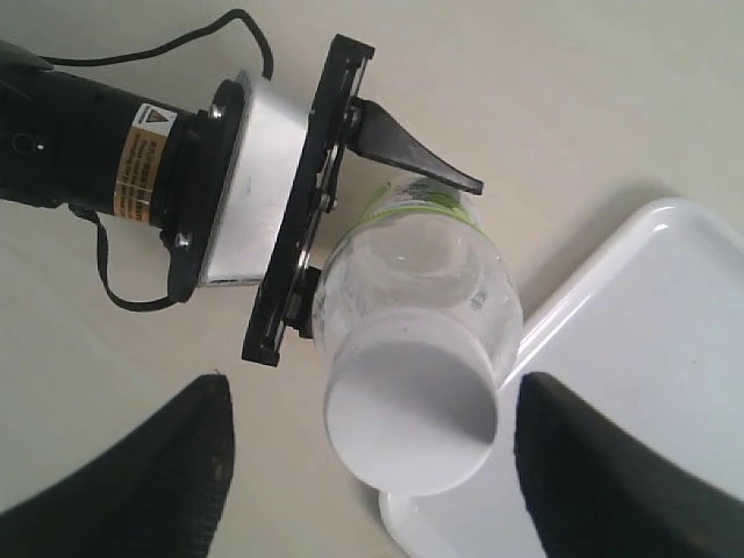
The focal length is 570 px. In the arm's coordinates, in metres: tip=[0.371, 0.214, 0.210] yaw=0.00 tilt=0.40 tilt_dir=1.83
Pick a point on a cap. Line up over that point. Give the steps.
Cap: pixel (408, 407)
Going straight down, the gripper lands at: (378, 414)
Gap right in the image ≈ 0.006 m
Gap up in the image ≈ 0.002 m
Image right, in the arm's axes = (cos(yaw), sin(yaw)) = (cos(0.00), sin(0.00)) = (1.000, 0.000)
Image up, in the arm's axes = (-sin(yaw), cos(yaw)) = (0.000, 1.000)
Move = gap right × image right + gap up × image up = 0.006 × (1.000, 0.000) + 0.002 × (0.000, 1.000) = (0.006, 0.002) m
Goal = tip + move = (0.371, 0.214) + (0.006, 0.002) = (0.377, 0.216) m
Distance to move = √(0.006² + 0.002²) = 0.006 m
Already lined up (within 0.02 m)? 0.006 < 0.02, so yes
